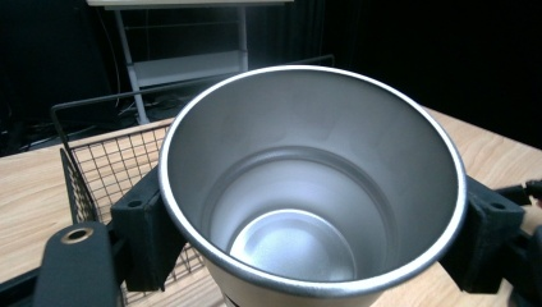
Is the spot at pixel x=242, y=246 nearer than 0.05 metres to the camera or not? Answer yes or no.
No.

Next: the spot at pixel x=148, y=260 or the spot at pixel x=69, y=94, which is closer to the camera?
The spot at pixel x=148, y=260.

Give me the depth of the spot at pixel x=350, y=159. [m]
0.104 metres.

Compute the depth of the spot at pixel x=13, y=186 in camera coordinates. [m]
0.331 metres.

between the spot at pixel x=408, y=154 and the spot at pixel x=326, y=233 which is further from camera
The spot at pixel x=326, y=233.

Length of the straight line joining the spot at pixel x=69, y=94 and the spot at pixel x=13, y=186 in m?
1.418 metres.

